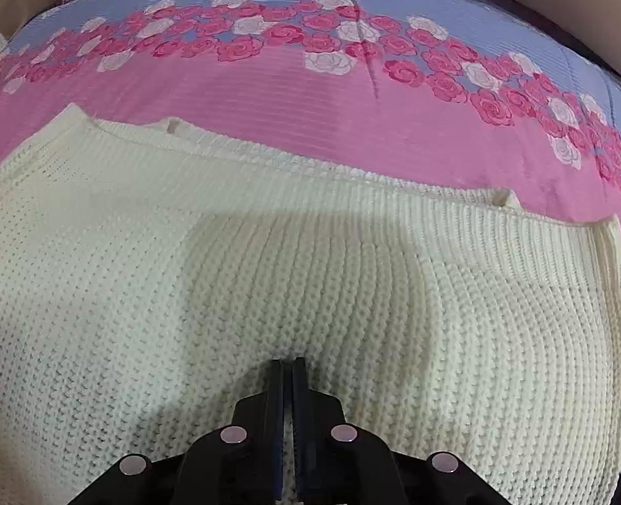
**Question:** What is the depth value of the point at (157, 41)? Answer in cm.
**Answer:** around 24.4 cm

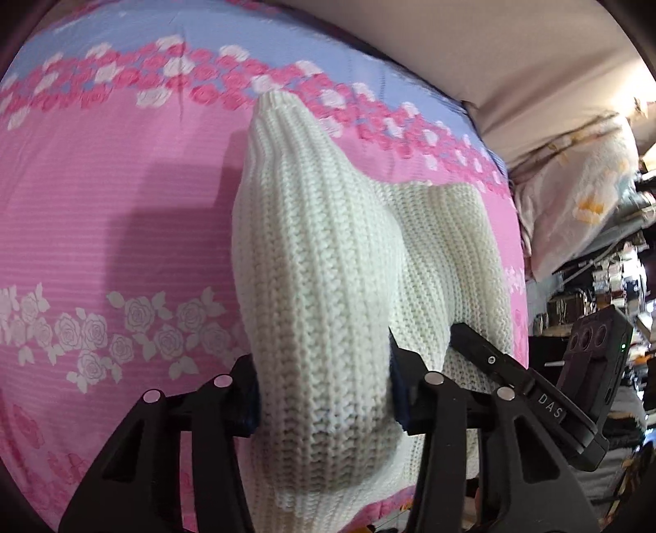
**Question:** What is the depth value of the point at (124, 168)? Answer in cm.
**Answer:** around 13.4 cm

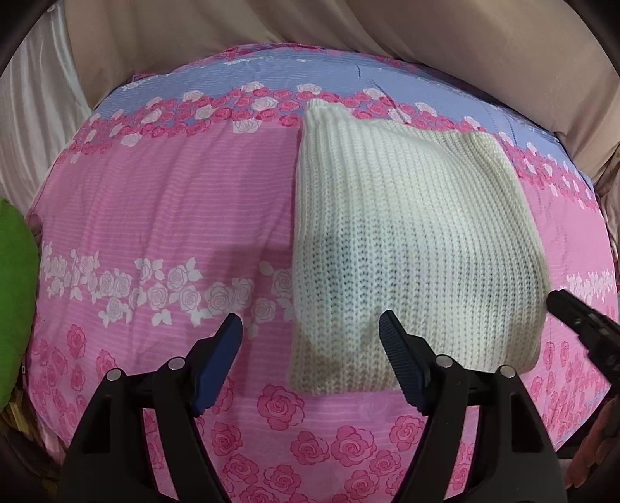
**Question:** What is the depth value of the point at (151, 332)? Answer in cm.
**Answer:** around 16.0 cm

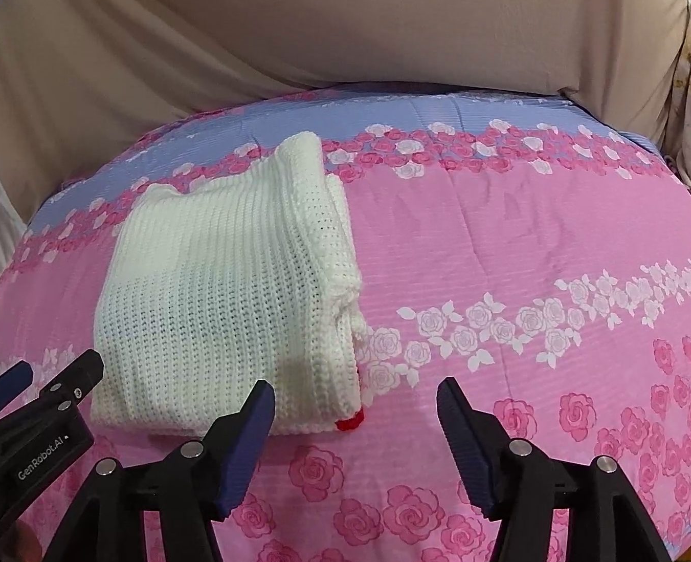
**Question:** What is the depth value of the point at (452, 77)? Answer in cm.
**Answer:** around 45.7 cm

